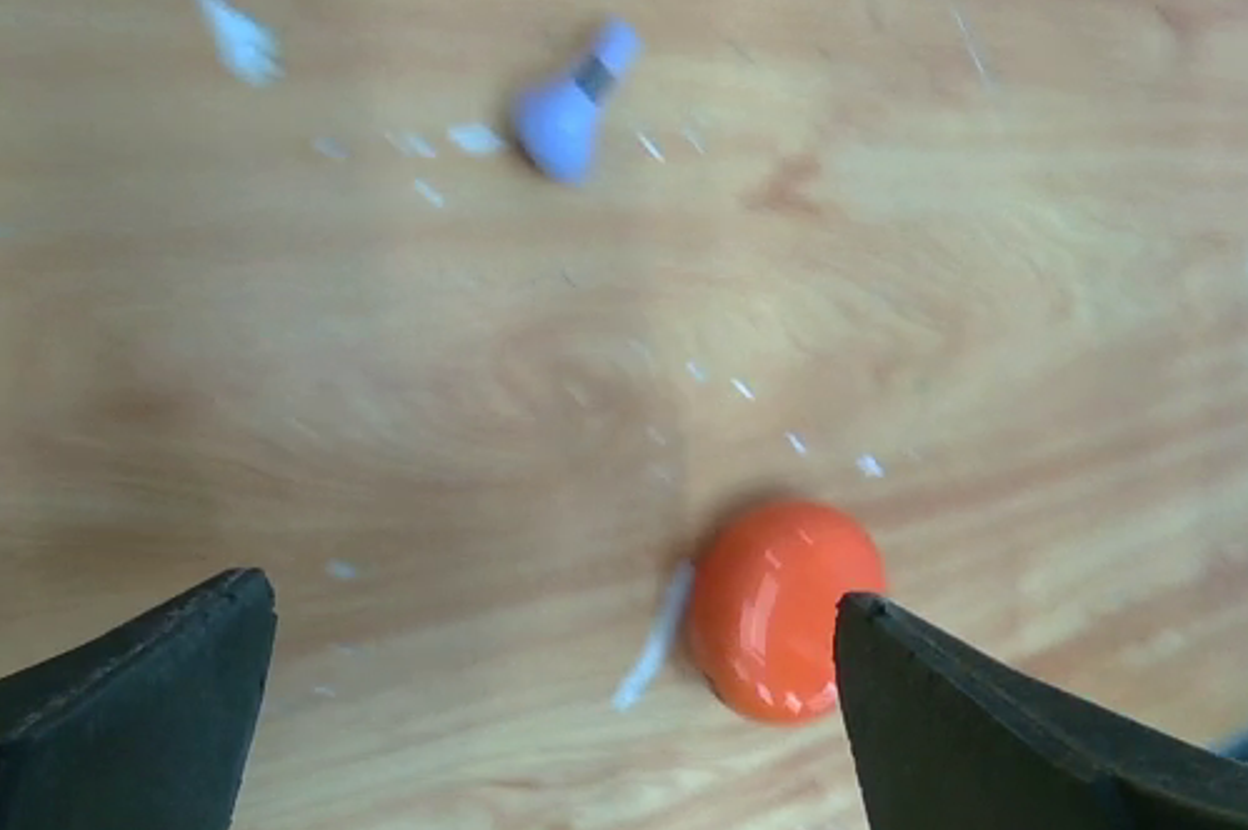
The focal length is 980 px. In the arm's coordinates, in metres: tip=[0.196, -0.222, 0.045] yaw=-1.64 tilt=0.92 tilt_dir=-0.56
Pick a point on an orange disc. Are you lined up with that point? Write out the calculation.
Orange disc: pixel (786, 606)
Spot straight below the gripper: (445, 568)
Error right in the picture ~ 0.067 m
Error up in the picture ~ -0.009 m
Picture right, in the arm's axes = (cos(yaw), sin(yaw)) = (cos(-1.64), sin(-1.64)) = (-0.069, -0.998)
Picture up, in the arm's axes = (-sin(yaw), cos(yaw)) = (0.998, -0.069)
Move = error right * picture right + error up * picture up = 0.067 * (-0.069, -0.998) + (-0.009) * (0.998, -0.069) = (-0.014, -0.066) m
Goal = tip + move = (0.196, -0.222) + (-0.014, -0.066) = (0.182, -0.288) m
Length of the move = sqrt((-0.014)**2 + (-0.066)**2) = 0.067 m
Lined up (within 0.02 m)? 0.067 >= 0.02, so no
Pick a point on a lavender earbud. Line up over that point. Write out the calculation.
Lavender earbud: pixel (573, 106)
Spot straight below the gripper: (445, 568)
Error right in the picture ~ 0.015 m
Error up in the picture ~ 0.081 m
Picture right, in the arm's axes = (cos(yaw), sin(yaw)) = (cos(-1.64), sin(-1.64)) = (-0.069, -0.998)
Picture up, in the arm's axes = (-sin(yaw), cos(yaw)) = (0.998, -0.069)
Move = error right * picture right + error up * picture up = 0.015 * (-0.069, -0.998) + 0.081 * (0.998, -0.069) = (0.080, -0.021) m
Goal = tip + move = (0.196, -0.222) + (0.080, -0.021) = (0.276, -0.243) m
Length of the move = sqrt(0.080**2 + (-0.021)**2) = 0.083 m
Lined up already (within 0.02 m)? 0.083 >= 0.02, so no
